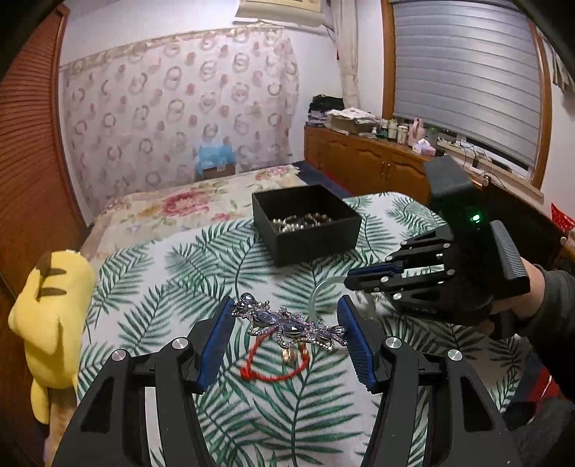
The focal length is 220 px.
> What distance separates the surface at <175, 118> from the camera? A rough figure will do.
The surface at <175, 118> sits about 156 cm away.
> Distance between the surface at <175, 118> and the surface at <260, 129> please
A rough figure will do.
About 85 cm, straight-line.
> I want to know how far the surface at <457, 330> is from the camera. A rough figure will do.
Roughly 20 cm.
